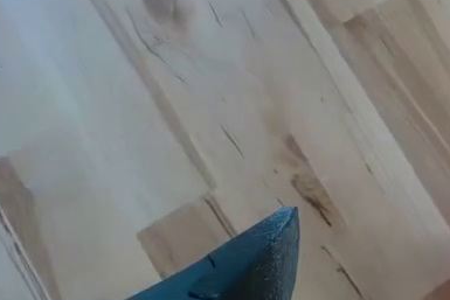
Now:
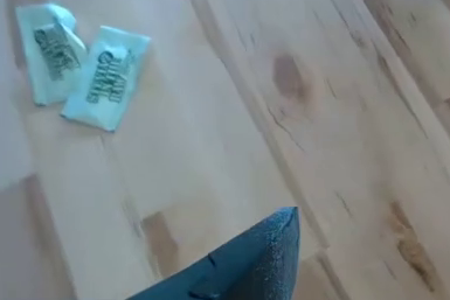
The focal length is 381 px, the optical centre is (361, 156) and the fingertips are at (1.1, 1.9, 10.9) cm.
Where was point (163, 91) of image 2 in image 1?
[1, 15]
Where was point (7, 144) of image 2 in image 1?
out of view
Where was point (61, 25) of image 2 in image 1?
out of view
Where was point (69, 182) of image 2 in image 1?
out of view
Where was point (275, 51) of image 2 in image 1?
out of view
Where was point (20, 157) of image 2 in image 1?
out of view
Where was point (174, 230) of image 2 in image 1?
[27, 178]
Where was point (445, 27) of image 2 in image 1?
out of view
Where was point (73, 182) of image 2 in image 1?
out of view
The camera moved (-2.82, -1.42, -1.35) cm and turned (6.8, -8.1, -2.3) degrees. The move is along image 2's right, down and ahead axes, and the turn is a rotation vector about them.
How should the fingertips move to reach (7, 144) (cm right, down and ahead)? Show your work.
In image 1: out of view, so can't triangulate
Depth by eye: about 23.0 cm
Right of the camera: about -21.7 cm
Down from the camera: about -0.8 cm
Offset = (right, down, depth) - fingertips = (-21.7, -0.8, 23.0) - (1.1, 1.9, 10.9) = (-22.8, -2.7, 12.1) cm
Would the fingertips close on that exact spot? no
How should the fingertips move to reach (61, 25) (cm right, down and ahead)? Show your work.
In image 1: out of view, so can't triangulate
Depth by eye: about 24.0 cm
Right of the camera: about -19.2 cm
Down from the camera: about -8.4 cm
Offset = (right, down, depth) - fingertips = (-19.2, -8.4, 24.0) - (1.1, 1.9, 10.9) = (-20.3, -10.3, 13.1) cm
Would the fingertips close on that exact spot? no
